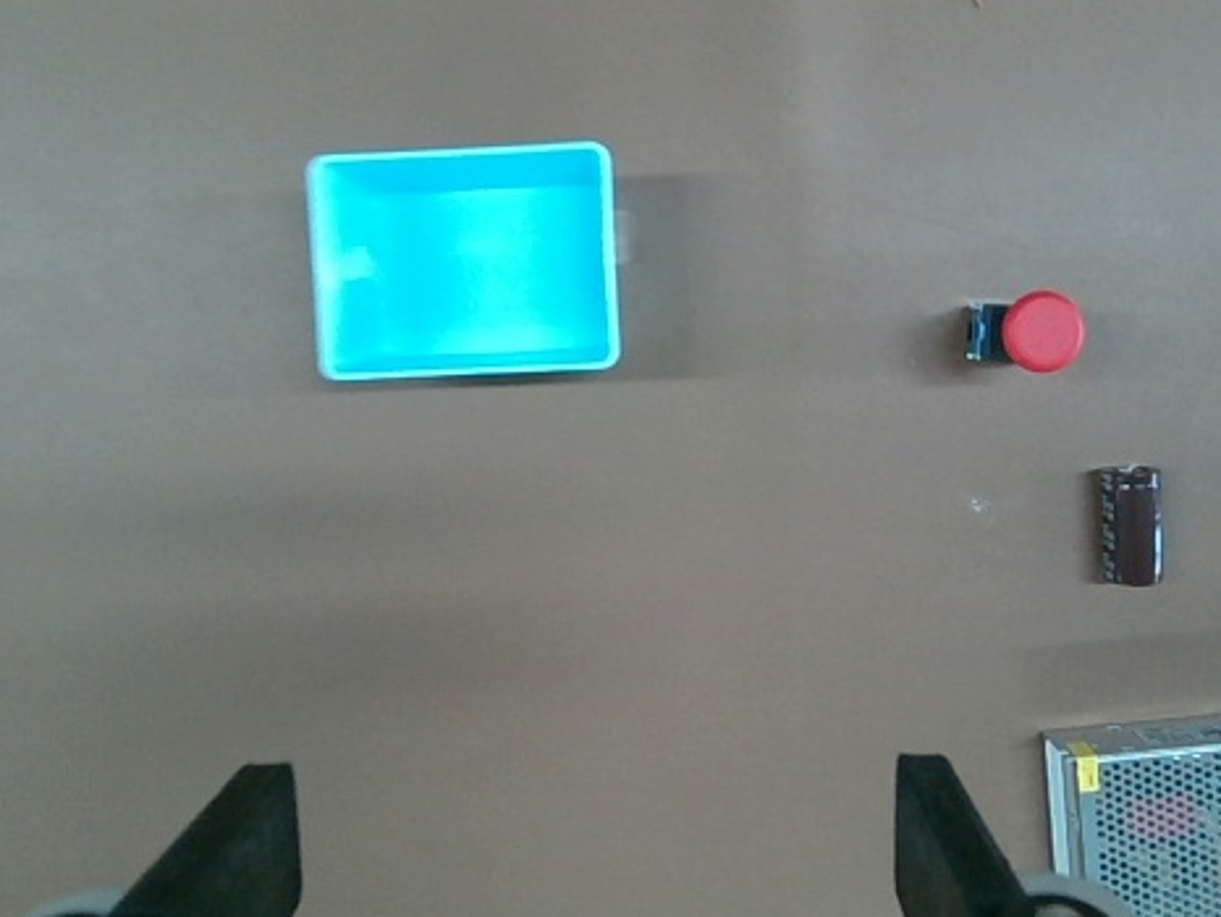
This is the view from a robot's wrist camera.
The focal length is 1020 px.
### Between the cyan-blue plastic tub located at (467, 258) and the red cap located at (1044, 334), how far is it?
Close to 301 millimeters.

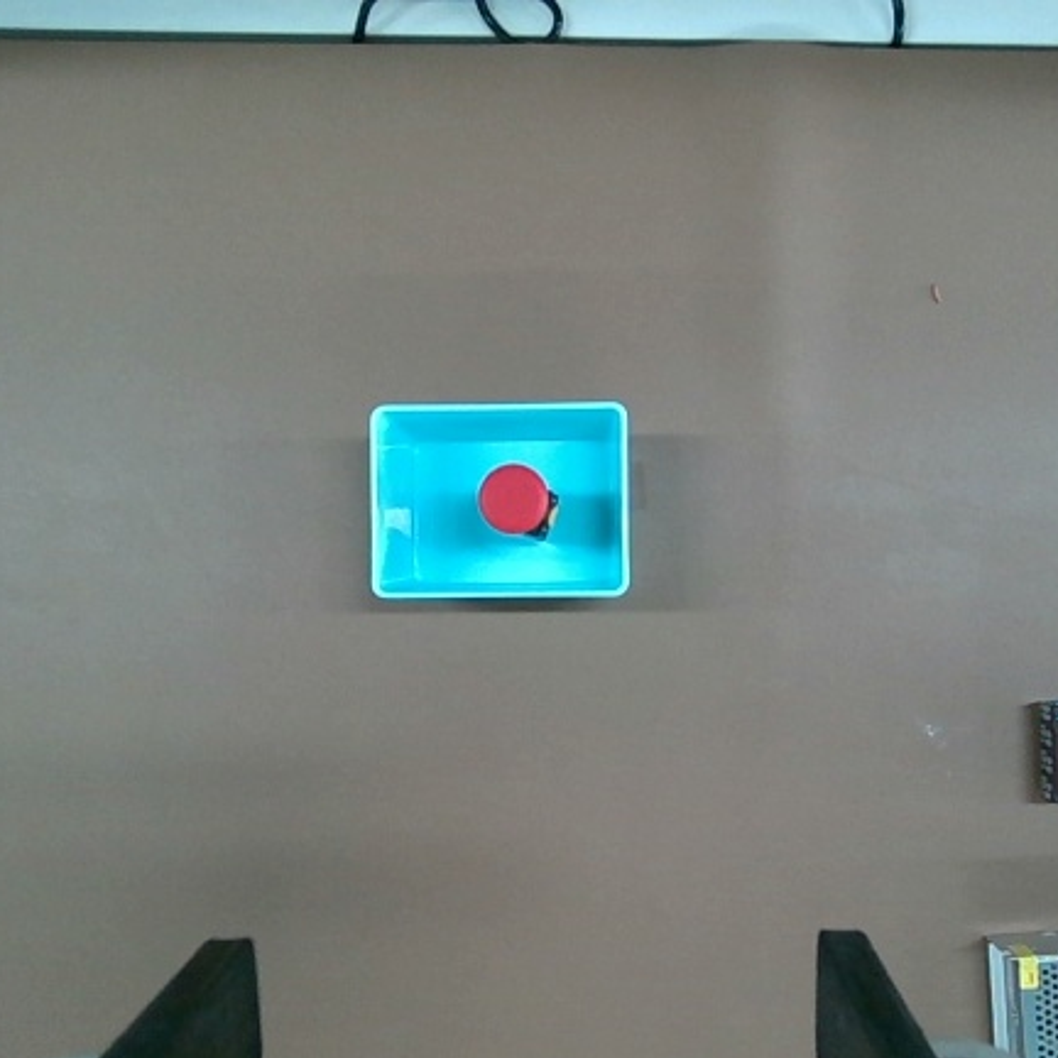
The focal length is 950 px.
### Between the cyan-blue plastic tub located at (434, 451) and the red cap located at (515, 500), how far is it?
Close to 105 millimeters.

